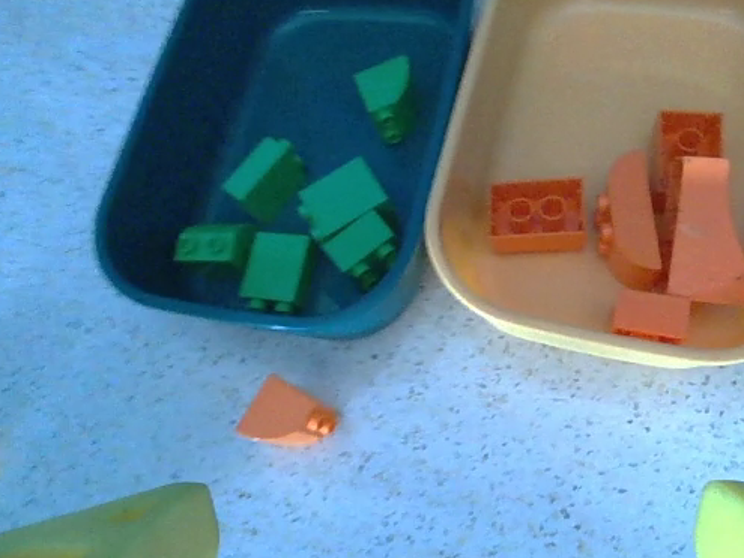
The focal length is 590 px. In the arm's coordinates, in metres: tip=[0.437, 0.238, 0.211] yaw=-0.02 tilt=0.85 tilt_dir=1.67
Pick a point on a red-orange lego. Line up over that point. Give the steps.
Red-orange lego: pixel (648, 316)
Spot straight below the gripper: (513, 525)
Gap right in the picture: about 0.066 m
Gap up in the picture: about 0.084 m
Picture right, in the arm's axes = (cos(yaw), sin(yaw)) = (cos(-0.02), sin(-0.02)) = (1.000, -0.020)
Picture up, in the arm's axes = (-sin(yaw), cos(yaw)) = (0.020, 1.000)
Move = gap right * picture right + gap up * picture up = 0.066 * (1.000, -0.020) + 0.084 * (0.020, 1.000) = (0.068, 0.083) m
New position = tip + move = (0.437, 0.238) + (0.068, 0.083) = (0.505, 0.321) m
Length of the move = sqrt(0.068^2 + 0.083^2) = 0.107 m
Already lined up (within 0.02 m)? 0.107 >= 0.02, so no
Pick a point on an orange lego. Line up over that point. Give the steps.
Orange lego: pixel (535, 215)
Spot straight below the gripper: (513, 525)
Gap right in the picture: about 0.021 m
Gap up in the picture: about 0.146 m
Picture right, in the arm's axes = (cos(yaw), sin(yaw)) = (cos(-0.02), sin(-0.02)) = (1.000, -0.020)
Picture up, in the arm's axes = (-sin(yaw), cos(yaw)) = (0.020, 1.000)
Move = gap right * picture right + gap up * picture up = 0.021 * (1.000, -0.020) + 0.146 * (0.020, 1.000) = (0.024, 0.146) m
New position = tip + move = (0.437, 0.238) + (0.024, 0.146) = (0.461, 0.384) m
Length of the move = sqrt(0.024^2 + 0.146^2) = 0.148 m
Already lined up (within 0.02 m)? 0.148 >= 0.02, so no
